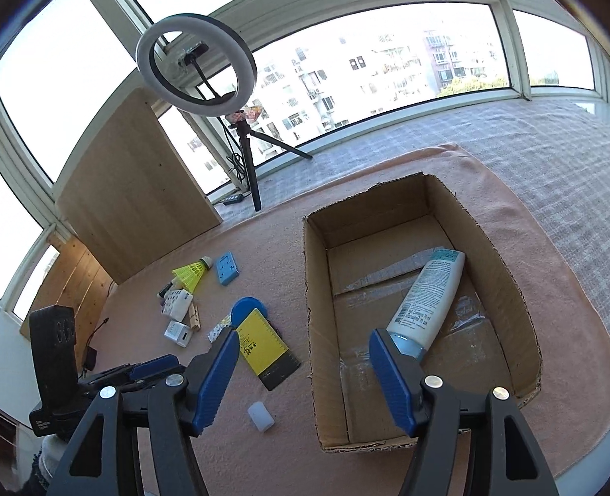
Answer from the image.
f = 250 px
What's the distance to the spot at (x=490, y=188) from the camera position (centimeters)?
roughly 27.4 cm
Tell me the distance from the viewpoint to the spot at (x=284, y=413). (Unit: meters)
roughly 0.212 m
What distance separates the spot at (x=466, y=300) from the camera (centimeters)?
roughly 20.2 cm
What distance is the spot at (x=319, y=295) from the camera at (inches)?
roughly 9.7 in
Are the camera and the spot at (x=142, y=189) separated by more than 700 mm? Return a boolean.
false
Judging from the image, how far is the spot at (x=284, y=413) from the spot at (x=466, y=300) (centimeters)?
roughly 21.8 cm
